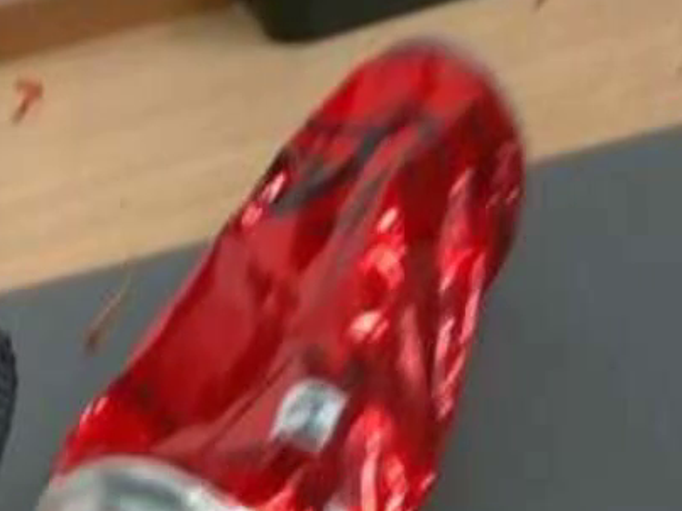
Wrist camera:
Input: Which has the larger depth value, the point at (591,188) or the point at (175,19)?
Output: point at (175,19)
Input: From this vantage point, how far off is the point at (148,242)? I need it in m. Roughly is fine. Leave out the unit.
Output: 0.27
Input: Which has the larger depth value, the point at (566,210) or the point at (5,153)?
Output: point at (5,153)
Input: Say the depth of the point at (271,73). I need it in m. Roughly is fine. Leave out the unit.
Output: 0.36
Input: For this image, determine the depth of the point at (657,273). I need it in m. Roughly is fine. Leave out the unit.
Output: 0.24
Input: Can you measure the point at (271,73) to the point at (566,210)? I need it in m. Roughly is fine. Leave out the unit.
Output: 0.15
